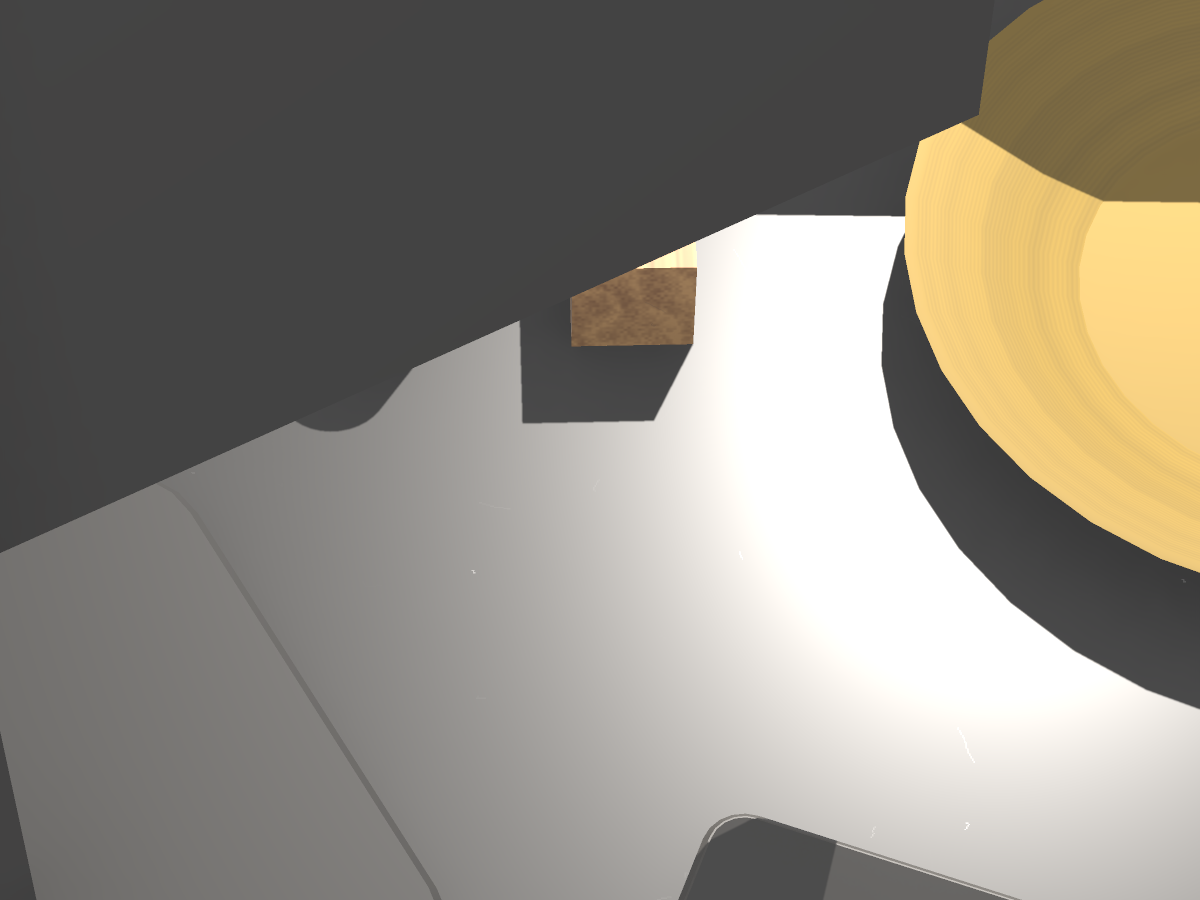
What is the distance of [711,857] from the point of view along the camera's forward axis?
0.859 meters

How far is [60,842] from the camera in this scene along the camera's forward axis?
858 millimetres

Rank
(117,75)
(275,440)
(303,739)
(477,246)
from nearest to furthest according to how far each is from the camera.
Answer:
(117,75) → (477,246) → (303,739) → (275,440)

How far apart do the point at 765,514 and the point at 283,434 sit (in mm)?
121

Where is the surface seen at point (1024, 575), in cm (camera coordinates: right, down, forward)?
(10.2, 3.0, 91.6)

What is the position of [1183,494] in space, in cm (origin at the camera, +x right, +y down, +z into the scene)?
(14.1, 1.1, 91.8)

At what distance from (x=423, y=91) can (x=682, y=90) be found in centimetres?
6.8

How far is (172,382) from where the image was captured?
761 mm

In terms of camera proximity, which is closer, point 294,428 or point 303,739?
point 303,739

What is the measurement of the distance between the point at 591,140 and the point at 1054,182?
0.235 m

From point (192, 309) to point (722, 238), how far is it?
0.258 m

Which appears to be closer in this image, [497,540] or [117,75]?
[117,75]

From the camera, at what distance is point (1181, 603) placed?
91.2 centimetres

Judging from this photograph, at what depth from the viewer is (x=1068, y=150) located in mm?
984

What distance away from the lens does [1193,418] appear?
0.940 meters

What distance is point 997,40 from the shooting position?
98.8 cm

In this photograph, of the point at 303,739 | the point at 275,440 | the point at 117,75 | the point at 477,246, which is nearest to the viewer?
the point at 117,75

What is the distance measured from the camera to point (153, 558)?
2.966 feet

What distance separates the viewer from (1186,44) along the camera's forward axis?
100.2 centimetres

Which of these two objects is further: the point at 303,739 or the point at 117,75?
the point at 303,739

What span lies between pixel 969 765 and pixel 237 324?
0.225 m

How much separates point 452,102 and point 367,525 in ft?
0.662

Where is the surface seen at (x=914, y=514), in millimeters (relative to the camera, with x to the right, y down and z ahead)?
(77, 16, 927)
